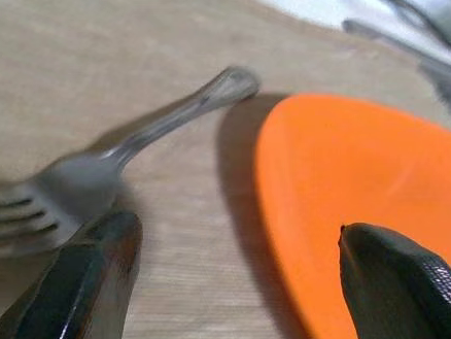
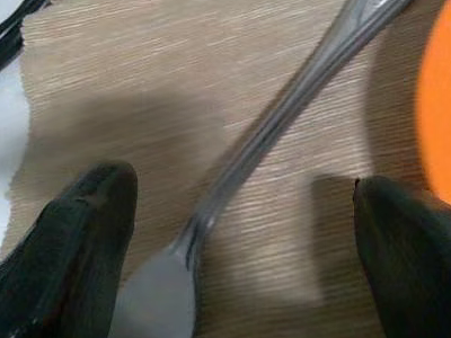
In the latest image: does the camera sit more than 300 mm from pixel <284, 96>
No

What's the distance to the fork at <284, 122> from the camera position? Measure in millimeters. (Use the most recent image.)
~126 mm

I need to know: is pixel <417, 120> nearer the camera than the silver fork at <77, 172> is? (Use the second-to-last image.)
No

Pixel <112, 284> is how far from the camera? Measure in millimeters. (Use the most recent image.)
~89 mm

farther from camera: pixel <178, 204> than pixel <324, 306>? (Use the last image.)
Yes

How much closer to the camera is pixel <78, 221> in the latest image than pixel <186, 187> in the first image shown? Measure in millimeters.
87 mm

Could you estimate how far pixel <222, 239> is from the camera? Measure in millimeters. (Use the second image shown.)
~115 mm

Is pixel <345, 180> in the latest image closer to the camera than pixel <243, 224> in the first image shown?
Yes

